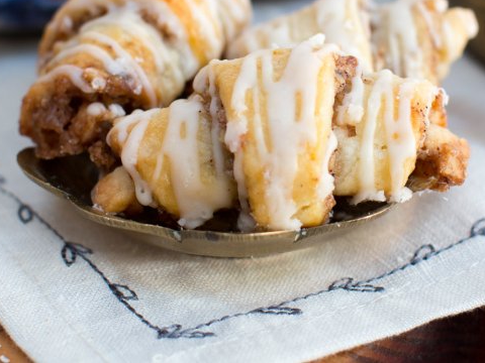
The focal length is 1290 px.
[request] Checking: how far is the brass dish at pixel column 169, row 232 from the baked pastry at pixel column 284, row 141? Reply in plain English.
[reply] Roughly 32 mm in a straight line.
[request] How much distance separates the camera from the brass dish at pixel column 169, row 232? Reply in plain English.
[reply] About 264 mm.
[request] What distance separates the spot at column 127, row 76 from the camera? Reply in plain English.
[reply] 288 mm or so.
[request] distance from the spot at column 385, row 263 to the spot at column 127, row 76? Reply in plain English.
[reply] Looks like 70 mm.
